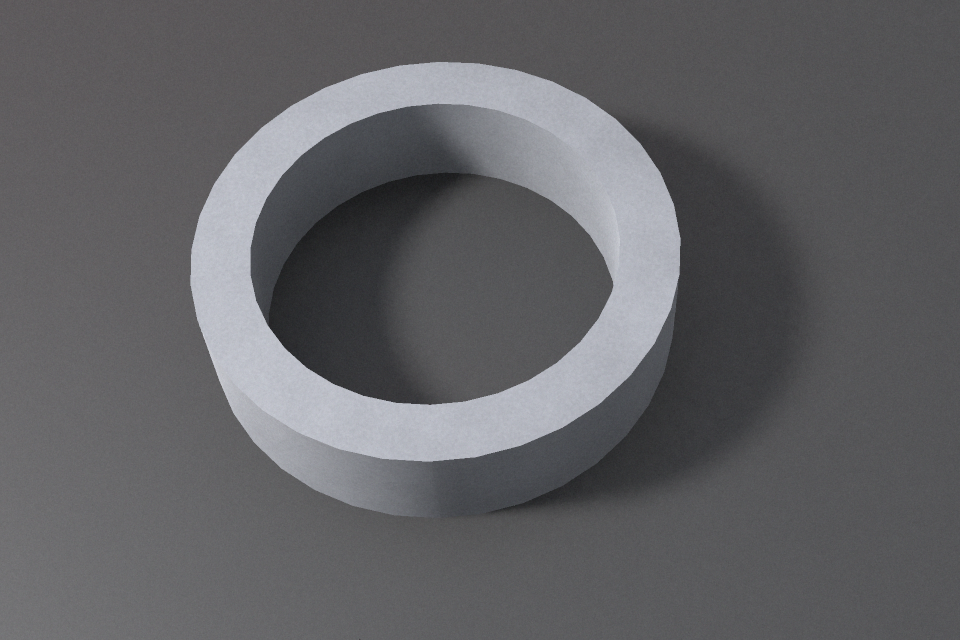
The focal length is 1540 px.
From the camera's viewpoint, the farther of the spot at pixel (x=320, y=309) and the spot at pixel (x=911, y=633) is the spot at pixel (x=320, y=309).
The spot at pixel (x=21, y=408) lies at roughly 32.7 centimetres from the camera.
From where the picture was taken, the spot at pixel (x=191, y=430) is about 32.2 centimetres away.
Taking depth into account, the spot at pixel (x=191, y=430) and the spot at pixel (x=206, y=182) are 6.6 centimetres apart.
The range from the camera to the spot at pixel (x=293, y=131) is 33.4 centimetres.
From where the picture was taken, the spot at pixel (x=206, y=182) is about 35.8 centimetres away.
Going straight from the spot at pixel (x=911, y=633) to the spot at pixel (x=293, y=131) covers 16.4 centimetres.
